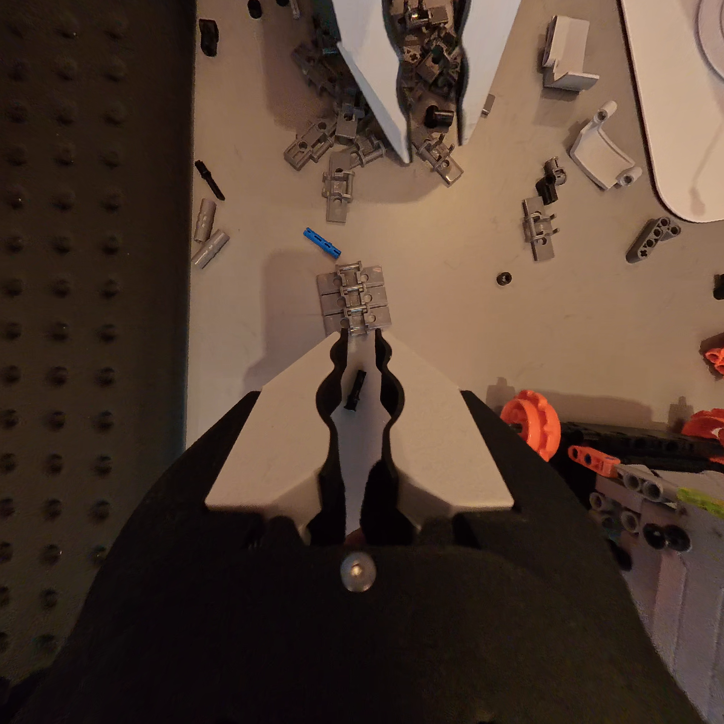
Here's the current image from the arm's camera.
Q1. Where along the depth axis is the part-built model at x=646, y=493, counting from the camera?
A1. Measured from the camera, the part-built model at x=646, y=493 is 114 mm away.

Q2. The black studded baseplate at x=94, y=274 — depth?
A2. Measured from the camera, the black studded baseplate at x=94, y=274 is 152 mm away.

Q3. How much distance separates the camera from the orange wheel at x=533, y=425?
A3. The orange wheel at x=533, y=425 sits 144 mm from the camera.

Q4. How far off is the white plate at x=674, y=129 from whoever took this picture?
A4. The white plate at x=674, y=129 is at a depth of 190 mm.

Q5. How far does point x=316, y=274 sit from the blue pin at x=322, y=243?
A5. Between the blue pin at x=322, y=243 and point x=316, y=274, the distance is 18 mm.

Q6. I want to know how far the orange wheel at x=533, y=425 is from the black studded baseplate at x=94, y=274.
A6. Straight-line distance, the orange wheel at x=533, y=425 to the black studded baseplate at x=94, y=274: 227 mm.

